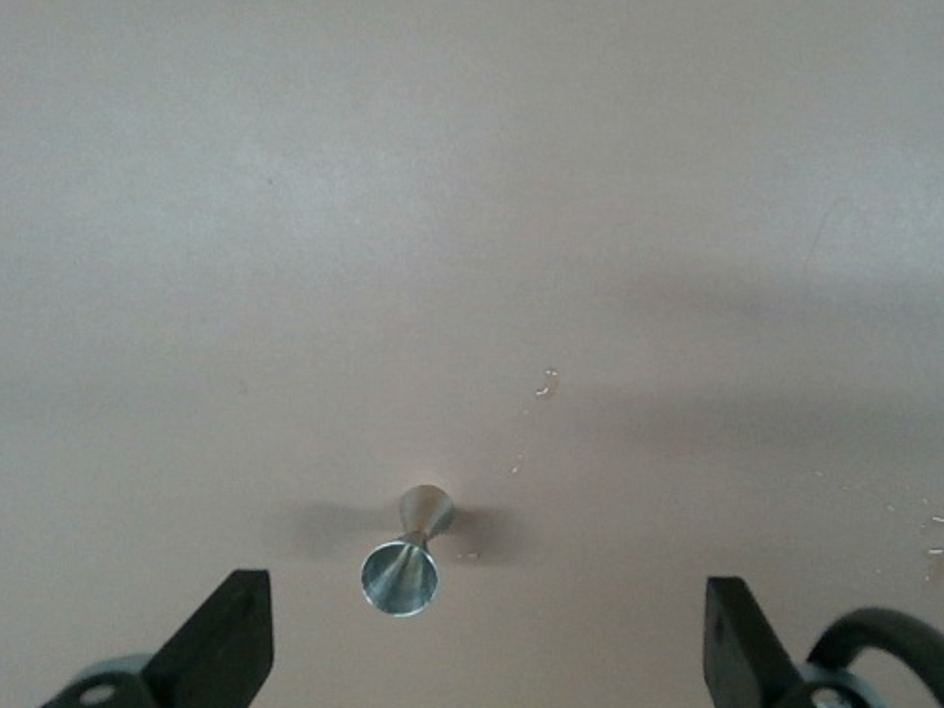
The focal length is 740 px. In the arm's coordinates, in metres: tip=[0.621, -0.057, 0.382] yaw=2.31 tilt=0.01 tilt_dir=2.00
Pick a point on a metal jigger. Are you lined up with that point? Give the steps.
Metal jigger: pixel (400, 577)
Spot straight below the gripper: (515, 369)
Error right in the image ≈ -0.073 m
Error up in the image ≈ -0.119 m
Image right, in the arm's axes = (cos(yaw), sin(yaw)) = (cos(2.31), sin(2.31)) = (-0.674, 0.739)
Image up, in the arm's axes = (-sin(yaw), cos(yaw)) = (-0.739, -0.674)
Move = error right × image right + error up × image up = -0.073 × (-0.674, 0.739) + (-0.119) × (-0.739, -0.674) = (0.137, 0.026) m
Goal = tip + move = (0.621, -0.057) + (0.137, 0.026) = (0.758, -0.031) m
Length of the move = √(0.137² + 0.026²) = 0.139 m
Lined up (within 0.02 m)? 0.139 ≥ 0.02, so no
